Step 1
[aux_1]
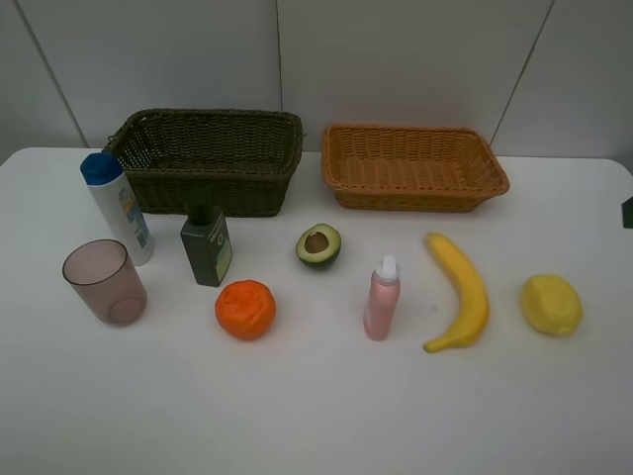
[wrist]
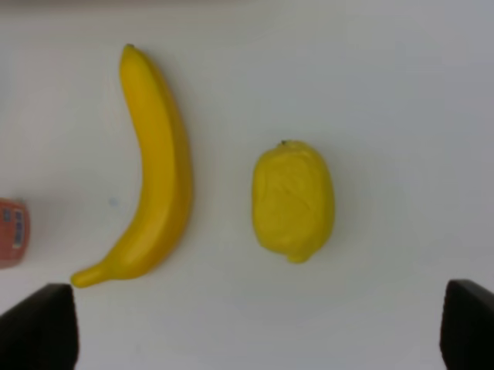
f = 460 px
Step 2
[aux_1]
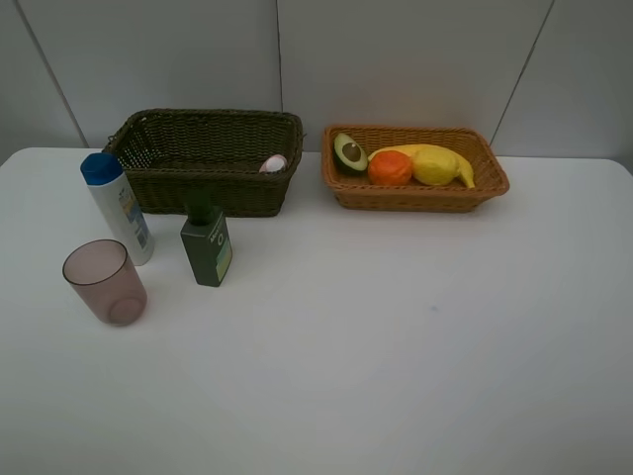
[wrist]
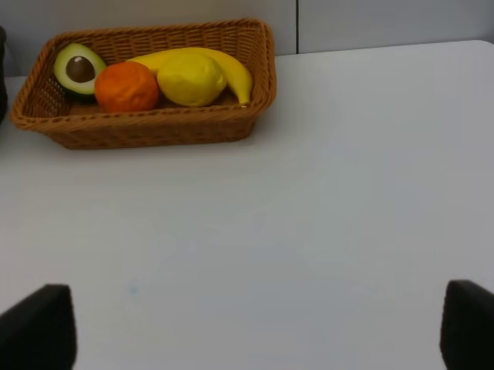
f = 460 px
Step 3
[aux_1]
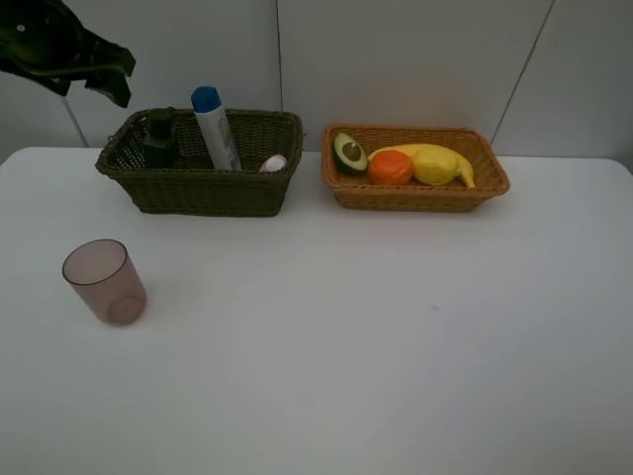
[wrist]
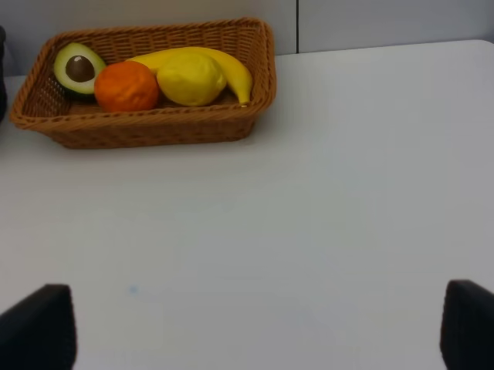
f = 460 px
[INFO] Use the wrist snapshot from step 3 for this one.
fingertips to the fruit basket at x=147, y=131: 43.0 centimeters
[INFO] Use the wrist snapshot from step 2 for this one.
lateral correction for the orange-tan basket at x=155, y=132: left by 10.5 centimeters
